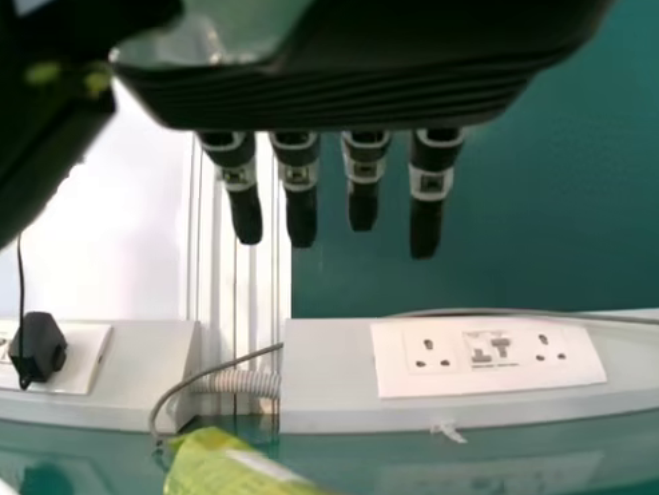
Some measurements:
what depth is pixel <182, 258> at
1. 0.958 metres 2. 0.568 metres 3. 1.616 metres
2
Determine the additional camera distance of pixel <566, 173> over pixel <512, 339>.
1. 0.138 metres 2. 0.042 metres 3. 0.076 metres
3
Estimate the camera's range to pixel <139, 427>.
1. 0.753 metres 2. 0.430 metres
2
